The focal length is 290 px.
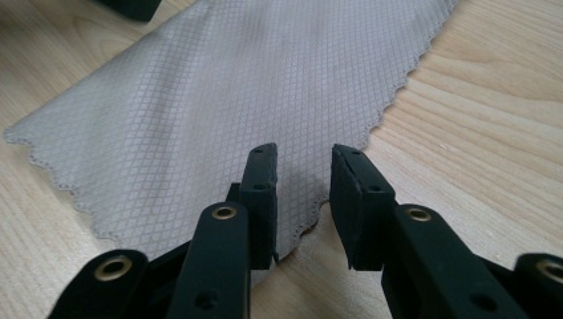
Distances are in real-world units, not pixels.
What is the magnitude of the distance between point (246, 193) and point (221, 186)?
0.146 ft

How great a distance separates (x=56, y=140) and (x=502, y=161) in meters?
0.189

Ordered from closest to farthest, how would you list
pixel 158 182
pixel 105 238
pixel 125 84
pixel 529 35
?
pixel 105 238, pixel 158 182, pixel 125 84, pixel 529 35

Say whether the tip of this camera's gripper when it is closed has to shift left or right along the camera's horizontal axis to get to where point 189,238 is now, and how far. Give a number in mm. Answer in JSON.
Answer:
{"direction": "left", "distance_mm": 38}

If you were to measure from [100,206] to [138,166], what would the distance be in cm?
2.0

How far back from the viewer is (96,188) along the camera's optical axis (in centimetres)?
11.3

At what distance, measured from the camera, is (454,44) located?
0.155m

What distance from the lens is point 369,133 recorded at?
0.418ft

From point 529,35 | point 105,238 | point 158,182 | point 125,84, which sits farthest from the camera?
point 529,35

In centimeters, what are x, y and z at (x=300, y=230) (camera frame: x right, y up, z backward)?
(0.7, -2.6, -10.6)

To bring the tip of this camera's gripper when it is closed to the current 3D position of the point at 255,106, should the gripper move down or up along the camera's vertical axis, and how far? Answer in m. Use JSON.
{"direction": "up", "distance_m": 0.031}

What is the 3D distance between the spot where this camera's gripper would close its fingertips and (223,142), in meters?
0.039

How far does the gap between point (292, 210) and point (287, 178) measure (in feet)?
0.045

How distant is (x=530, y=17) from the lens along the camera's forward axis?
165 mm

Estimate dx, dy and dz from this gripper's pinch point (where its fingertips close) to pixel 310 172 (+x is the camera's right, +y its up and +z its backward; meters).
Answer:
(0.003, 0.001, -0.005)

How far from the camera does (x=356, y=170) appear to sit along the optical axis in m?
0.079

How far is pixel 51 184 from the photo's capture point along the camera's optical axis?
118 millimetres

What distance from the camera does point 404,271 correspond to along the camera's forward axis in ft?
0.209

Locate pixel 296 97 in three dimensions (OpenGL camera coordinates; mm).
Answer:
(8, 29, -138)

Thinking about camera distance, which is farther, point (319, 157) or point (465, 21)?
point (465, 21)

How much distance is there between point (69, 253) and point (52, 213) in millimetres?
20

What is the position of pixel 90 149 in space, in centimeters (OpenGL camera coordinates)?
(-7.9, 0.4, -12.0)

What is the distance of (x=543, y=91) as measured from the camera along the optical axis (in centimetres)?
13.8

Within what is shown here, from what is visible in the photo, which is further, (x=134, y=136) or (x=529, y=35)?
(x=529, y=35)

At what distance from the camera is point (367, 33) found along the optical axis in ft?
0.524

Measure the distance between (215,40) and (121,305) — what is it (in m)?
0.143

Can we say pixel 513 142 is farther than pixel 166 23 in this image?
No
